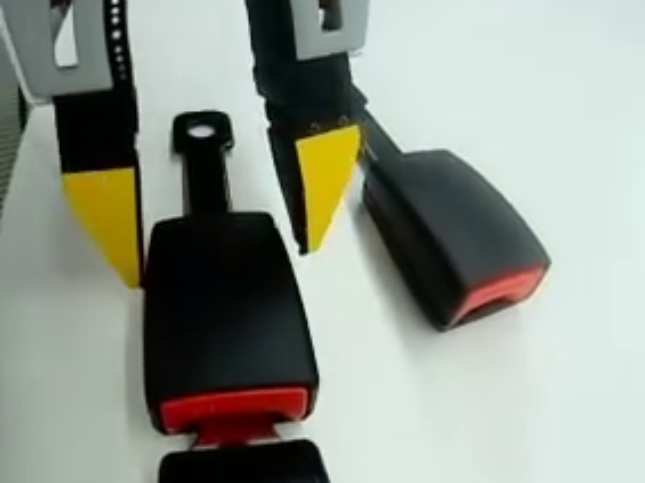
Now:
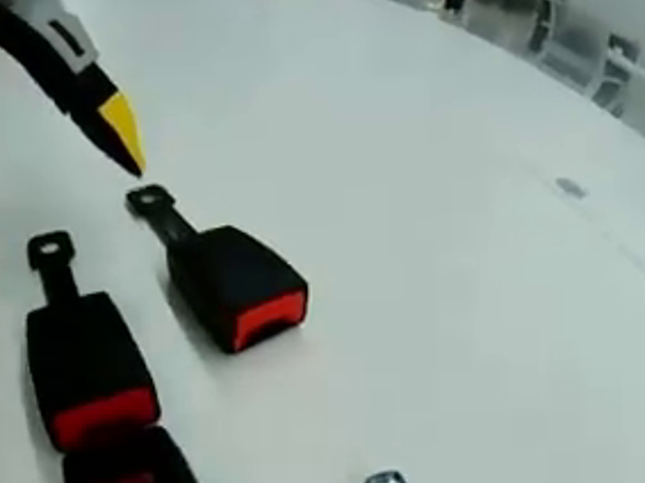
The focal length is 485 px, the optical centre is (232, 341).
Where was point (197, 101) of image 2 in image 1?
out of view
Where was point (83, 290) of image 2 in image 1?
[237, 204]
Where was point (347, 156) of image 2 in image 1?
[570, 104]
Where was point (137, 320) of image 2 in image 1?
[304, 255]
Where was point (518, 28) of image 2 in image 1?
out of view
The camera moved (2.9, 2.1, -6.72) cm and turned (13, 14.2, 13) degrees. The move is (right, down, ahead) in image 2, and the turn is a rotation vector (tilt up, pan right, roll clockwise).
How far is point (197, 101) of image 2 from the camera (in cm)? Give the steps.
In image 1: out of view, so can't triangulate
Depth by eye ≈ 45.6 cm
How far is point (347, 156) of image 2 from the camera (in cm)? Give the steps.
In image 1: (570, 104)
Lens distortion: too large to triangulate
Depth by eye ≈ 40.8 cm
